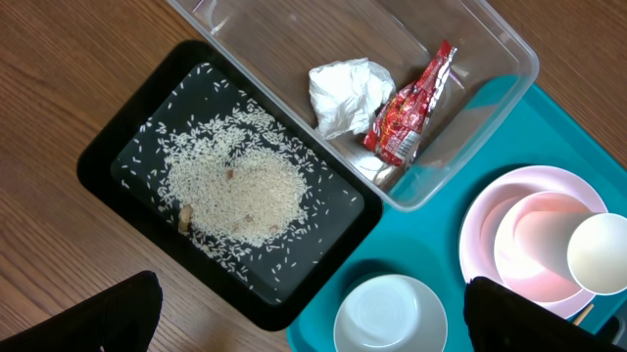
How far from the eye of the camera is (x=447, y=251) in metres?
0.375

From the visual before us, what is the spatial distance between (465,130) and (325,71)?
0.147m

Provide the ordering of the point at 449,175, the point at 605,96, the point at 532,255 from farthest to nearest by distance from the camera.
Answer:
1. the point at 605,96
2. the point at 532,255
3. the point at 449,175

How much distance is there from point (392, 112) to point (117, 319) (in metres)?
0.295

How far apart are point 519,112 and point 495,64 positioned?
106 millimetres

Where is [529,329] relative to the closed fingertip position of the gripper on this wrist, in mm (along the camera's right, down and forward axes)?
(48, -1, -27)

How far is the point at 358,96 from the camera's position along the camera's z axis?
0.312 metres

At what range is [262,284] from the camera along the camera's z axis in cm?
36.5

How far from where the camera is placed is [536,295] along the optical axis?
0.352 meters

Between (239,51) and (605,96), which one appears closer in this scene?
(239,51)

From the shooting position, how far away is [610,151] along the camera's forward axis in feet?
1.262

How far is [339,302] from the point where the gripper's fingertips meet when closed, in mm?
298

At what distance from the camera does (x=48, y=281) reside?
1.160 feet

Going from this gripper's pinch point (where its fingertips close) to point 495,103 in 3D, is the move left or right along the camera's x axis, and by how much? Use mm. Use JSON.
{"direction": "right", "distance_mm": 166}

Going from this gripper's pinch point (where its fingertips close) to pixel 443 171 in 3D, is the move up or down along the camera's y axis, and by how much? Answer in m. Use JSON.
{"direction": "up", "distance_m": 0.039}

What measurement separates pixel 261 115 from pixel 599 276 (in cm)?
36.4

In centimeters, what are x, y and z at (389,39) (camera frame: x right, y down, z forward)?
(8.4, -15.6, 36.0)

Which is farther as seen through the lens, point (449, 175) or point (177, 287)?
point (177, 287)

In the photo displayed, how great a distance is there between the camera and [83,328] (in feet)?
0.211

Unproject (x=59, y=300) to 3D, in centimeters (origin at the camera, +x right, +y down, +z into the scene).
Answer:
(-28.9, 14.0, 35.5)

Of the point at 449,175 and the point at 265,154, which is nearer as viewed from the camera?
the point at 449,175

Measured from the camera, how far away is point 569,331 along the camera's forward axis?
62 mm

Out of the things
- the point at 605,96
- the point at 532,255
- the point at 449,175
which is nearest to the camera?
the point at 449,175

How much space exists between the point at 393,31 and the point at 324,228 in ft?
0.779

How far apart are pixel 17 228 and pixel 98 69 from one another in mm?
198

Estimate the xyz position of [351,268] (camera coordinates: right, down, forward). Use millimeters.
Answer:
(41, 106, 368)

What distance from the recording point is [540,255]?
0.323 m
